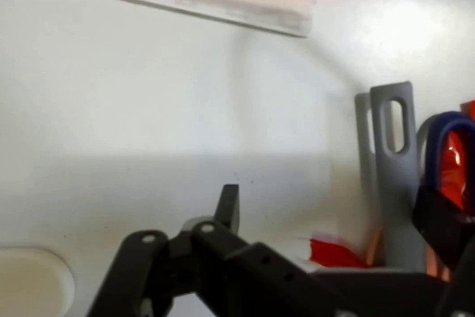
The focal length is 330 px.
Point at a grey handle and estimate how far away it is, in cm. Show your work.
Location: (397, 164)
Opposite edges: (378, 180), (418, 176)
Size in pixels = sqrt((418 - 378)^2 + (180 - 176)^2) = 40 px
Actual size: about 2.0 cm
Depth = focal length * actual size / size in pixels = 330 * 2.0 / 40 = 16.5 cm
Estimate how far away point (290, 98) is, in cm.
17.5
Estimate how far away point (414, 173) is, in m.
0.165
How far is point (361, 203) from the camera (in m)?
0.182
